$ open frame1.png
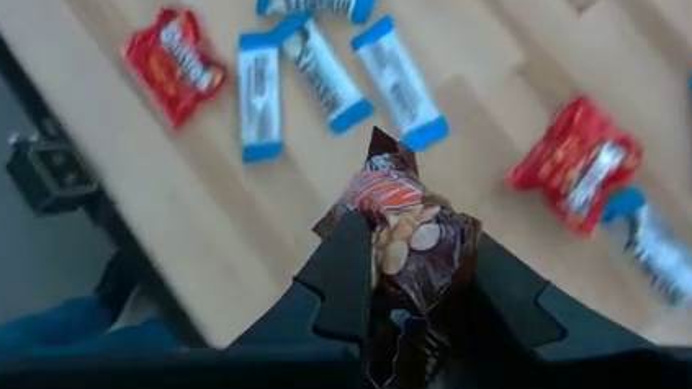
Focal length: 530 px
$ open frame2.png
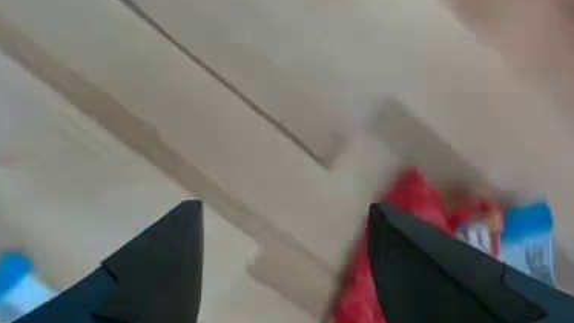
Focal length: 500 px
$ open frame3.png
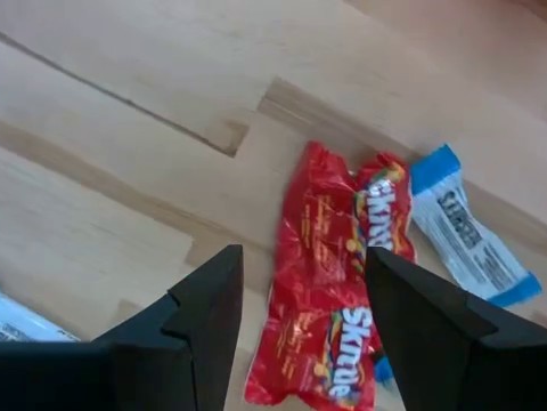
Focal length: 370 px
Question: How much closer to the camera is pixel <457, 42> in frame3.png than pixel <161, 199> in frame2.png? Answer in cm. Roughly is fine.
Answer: 3 cm

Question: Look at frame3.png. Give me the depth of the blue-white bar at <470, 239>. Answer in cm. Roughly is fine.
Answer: 17 cm

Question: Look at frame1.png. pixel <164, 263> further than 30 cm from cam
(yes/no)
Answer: Yes

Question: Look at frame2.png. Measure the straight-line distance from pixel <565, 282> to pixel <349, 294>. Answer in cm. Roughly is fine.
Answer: 11 cm

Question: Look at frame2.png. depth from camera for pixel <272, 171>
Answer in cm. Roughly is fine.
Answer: 22 cm

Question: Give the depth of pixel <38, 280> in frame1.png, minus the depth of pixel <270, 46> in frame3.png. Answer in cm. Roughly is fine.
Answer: 125 cm

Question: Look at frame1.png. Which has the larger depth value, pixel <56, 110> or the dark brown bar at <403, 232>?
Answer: Pixel <56, 110>

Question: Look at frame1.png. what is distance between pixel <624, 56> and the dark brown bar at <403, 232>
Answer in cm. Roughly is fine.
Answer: 33 cm

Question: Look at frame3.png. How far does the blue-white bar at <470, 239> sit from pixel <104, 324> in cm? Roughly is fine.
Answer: 19 cm

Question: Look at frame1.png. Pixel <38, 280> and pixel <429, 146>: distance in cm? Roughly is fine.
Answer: 136 cm

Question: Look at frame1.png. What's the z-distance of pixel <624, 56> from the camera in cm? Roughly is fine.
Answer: 35 cm

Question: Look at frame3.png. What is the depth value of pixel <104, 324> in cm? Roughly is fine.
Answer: 19 cm

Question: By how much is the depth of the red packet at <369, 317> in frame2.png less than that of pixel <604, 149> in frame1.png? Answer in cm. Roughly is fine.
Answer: 11 cm

